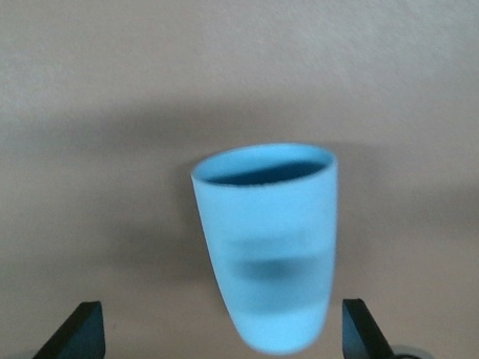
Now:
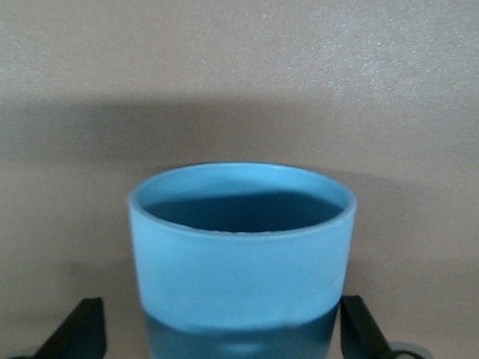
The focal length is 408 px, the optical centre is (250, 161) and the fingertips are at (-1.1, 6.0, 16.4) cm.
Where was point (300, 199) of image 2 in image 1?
[302, 166]
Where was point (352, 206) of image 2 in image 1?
[335, 165]
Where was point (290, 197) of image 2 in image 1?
[295, 165]
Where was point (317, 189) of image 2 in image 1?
[312, 156]
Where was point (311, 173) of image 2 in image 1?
[307, 146]
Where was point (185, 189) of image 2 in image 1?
[219, 168]
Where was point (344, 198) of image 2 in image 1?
[330, 162]
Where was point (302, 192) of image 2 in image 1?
[302, 161]
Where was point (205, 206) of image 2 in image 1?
[238, 179]
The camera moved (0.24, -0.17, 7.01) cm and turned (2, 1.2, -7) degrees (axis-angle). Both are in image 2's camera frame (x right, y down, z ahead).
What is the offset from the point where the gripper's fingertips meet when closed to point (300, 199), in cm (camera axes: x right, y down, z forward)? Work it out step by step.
In image 1: (302, 166)
Lens distortion: small, but the parallax is too slight for a reliable depth
Depth by eye ≈ 17.4 cm
Right of the camera = (x - centre x) × depth / focal length = (300 - 250) × 17.4 / 408 = 2.1 cm
Down from the camera = (y - centre y) × depth / focal length = (199 - 161) × 17.4 / 408 = 1.6 cm
Offset = (right, down, depth) - fingertips = (2.1, 1.6, 17.4) - (-1.1, 6.0, 16.4) = (3.2, -4.4, 1.0) cm
Between the fingers? no
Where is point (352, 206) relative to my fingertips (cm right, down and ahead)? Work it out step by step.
In image 1: (335, 165)
Lens distortion: small
With the camera's turn undone = (335, 165) rotated by (-2, -1.2, 7) degrees = (324, 189)
Parallax in x = 324 - 352 = -28 px
Pixels from centre = 324 - 250 = 74 px
Depth = (focal length × move right - pixels from centre × move ahead) / parallax = (408 × 0.24 - 74 × 7.01) / (-28) = (97.92 - 518.74) / (-28) = -420.82 / (-28) = 15.0 cm
Right of the camera = (x - centre x) × depth / focal length = (352 - 250) × 15.0 / 408 = 3.8 cm
Down from the camera = (y - centre y) × depth / focal length = (206 - 161) × 15.0 / 408 = 1.7 cm
Offset = (right, down, depth) - fingertips = (3.8, 1.7, 15.0) - (-1.1, 6.0, 16.4) = (4.9, -4.3, -1.4) cm
Between the fingers? no
